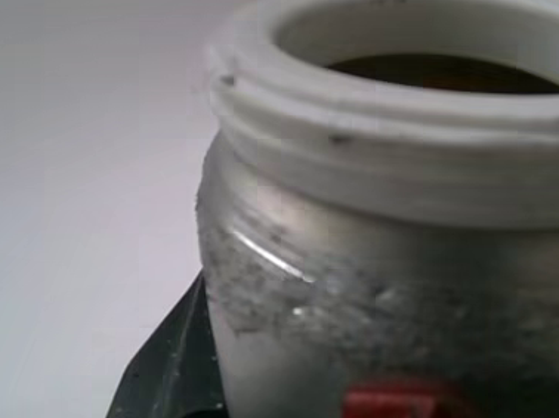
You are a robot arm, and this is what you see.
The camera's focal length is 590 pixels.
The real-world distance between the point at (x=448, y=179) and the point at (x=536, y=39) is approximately 0.021 m.
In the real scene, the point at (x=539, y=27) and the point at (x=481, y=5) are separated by 0.007 m, point to point.
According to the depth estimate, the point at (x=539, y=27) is 0.062 m from the camera.
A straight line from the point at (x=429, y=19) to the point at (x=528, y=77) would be 0.013 m long.
